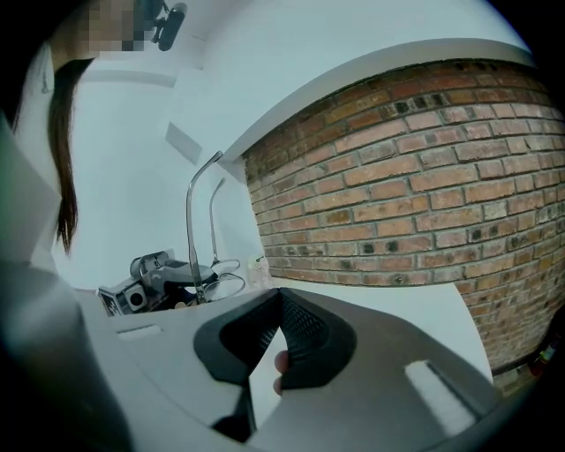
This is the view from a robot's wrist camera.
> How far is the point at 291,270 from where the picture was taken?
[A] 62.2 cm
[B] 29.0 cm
A
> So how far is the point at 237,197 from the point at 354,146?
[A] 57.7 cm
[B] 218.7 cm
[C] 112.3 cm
A
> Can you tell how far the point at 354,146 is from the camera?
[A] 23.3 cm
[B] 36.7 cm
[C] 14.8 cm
B
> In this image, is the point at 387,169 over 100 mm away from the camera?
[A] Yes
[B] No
A
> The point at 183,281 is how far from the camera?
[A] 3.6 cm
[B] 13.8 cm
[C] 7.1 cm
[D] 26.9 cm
B
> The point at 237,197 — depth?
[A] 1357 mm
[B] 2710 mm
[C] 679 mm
C
